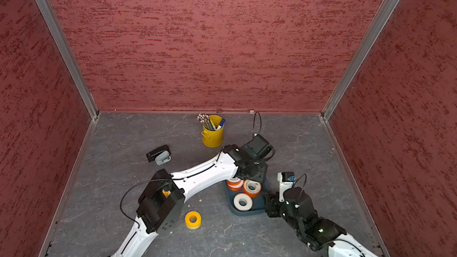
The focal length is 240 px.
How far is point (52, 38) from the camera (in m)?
0.925
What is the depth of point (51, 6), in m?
0.866
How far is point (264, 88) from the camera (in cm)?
116.0
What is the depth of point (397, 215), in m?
0.831
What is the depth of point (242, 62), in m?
1.043
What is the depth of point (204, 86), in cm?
114.5
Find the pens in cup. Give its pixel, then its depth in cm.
(203, 118), 97.9 cm
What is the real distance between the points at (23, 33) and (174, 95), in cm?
61.3
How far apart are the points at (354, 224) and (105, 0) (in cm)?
120.1
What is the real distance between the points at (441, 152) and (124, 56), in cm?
111.5
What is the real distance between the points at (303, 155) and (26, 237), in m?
1.091
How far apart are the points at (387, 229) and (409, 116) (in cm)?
40.5
